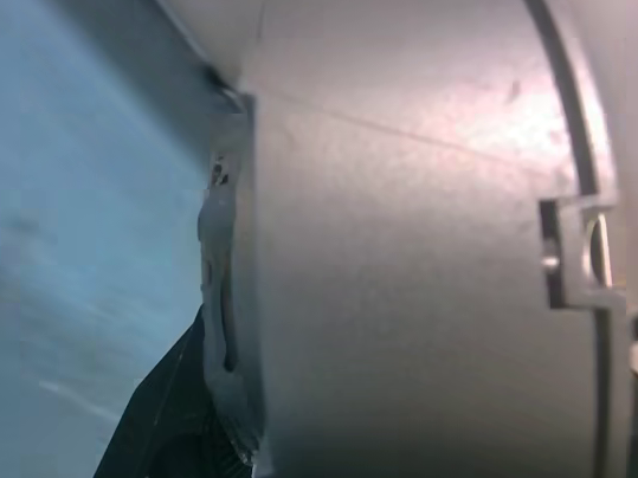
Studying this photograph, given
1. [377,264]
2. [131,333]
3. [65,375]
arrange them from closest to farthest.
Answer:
1. [377,264]
2. [65,375]
3. [131,333]

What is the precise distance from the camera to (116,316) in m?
0.202

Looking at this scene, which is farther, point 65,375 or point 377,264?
point 65,375

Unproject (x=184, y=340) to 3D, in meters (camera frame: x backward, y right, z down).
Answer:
(-0.078, -0.023, 0.017)

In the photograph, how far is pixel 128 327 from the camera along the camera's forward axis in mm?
205

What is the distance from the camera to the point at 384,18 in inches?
2.47

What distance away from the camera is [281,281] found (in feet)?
0.188

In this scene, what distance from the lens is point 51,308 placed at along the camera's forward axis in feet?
0.574

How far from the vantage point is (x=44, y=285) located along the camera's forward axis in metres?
0.179

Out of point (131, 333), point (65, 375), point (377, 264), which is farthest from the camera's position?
point (131, 333)

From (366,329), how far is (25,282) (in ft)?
0.535

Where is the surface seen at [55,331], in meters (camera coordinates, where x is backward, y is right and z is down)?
(-0.170, -0.098, 0.035)

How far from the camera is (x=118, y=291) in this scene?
0.213m

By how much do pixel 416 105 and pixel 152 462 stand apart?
58 mm

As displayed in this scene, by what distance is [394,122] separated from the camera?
59mm

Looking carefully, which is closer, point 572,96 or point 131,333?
point 572,96

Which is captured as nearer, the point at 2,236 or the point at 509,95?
the point at 509,95

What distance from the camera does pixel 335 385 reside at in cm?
5.7

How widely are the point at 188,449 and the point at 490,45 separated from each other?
0.224 ft

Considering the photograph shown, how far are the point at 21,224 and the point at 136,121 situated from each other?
0.160 meters

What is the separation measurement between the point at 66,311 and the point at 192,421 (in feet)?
0.464

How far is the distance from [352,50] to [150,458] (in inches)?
2.39

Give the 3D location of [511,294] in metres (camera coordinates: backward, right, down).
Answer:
(-0.057, 0.024, 0.007)
